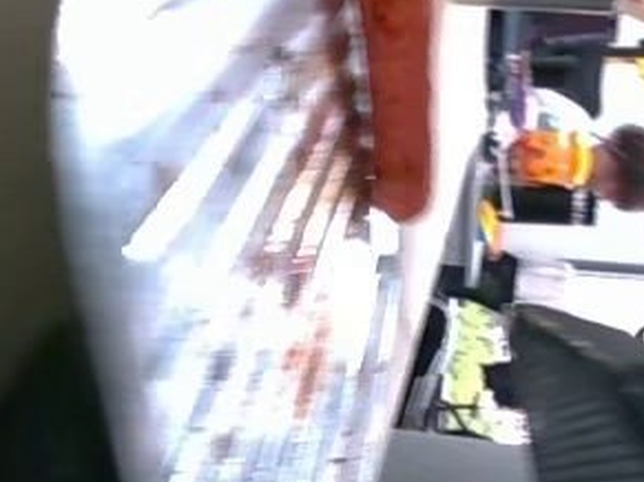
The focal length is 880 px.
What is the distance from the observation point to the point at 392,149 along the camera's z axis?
0.619 ft

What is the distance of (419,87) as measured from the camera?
178 mm

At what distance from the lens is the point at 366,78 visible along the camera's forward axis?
174mm

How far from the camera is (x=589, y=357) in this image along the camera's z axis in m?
0.082

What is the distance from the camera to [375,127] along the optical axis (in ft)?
0.604
